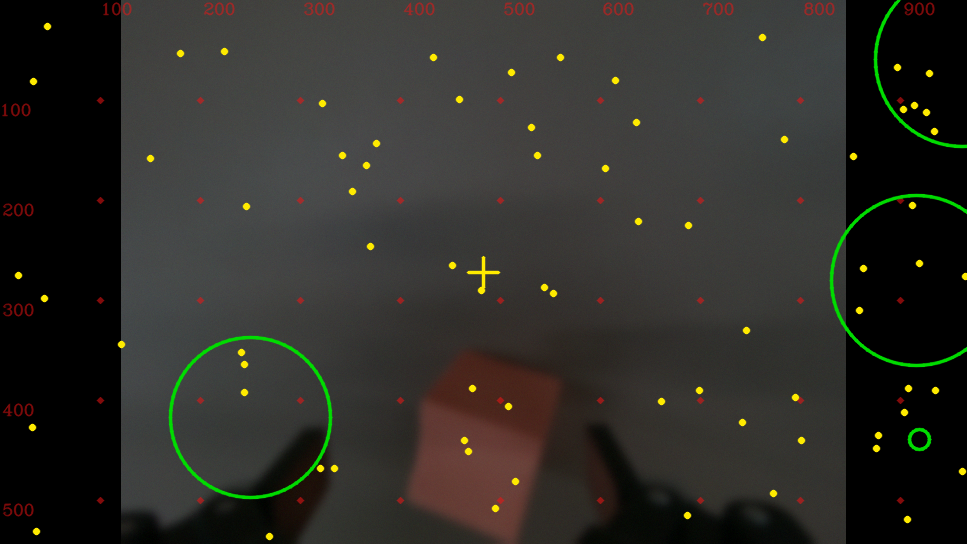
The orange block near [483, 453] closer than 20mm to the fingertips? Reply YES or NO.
NO
